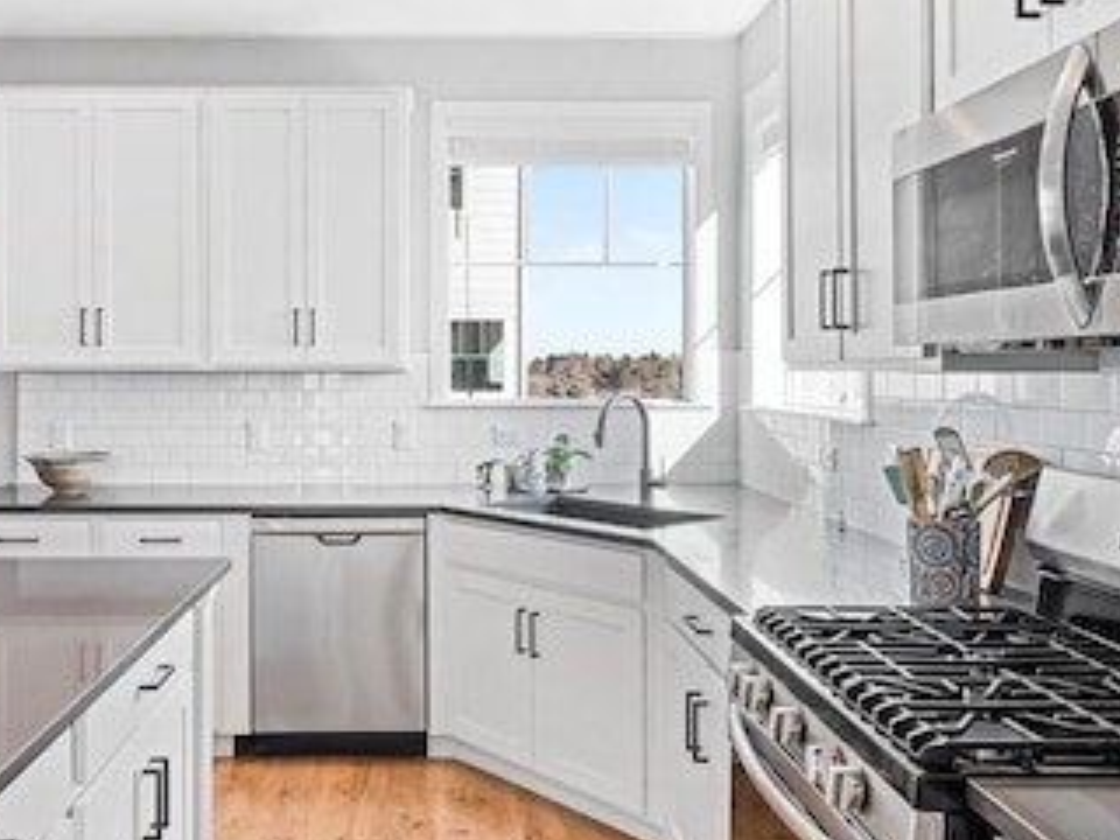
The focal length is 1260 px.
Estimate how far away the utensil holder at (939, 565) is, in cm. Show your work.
Edge pixels: (942, 516), (942, 606)
Actual size: about 15.9 cm
Apparent size = 606 - 516 = 90 px
Depth = focal length * actual size / apparent size = 1260 * 15.9 / 90 = 222.6 cm
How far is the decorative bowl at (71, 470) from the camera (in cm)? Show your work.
Edge pixels: (23, 458), (108, 458)
Actual size: about 29.2 cm
Apparent size = 108 - 23 = 85 px
Depth = focal length * actual size / apparent size = 1260 * 29.2 / 85 = 432.8 cm
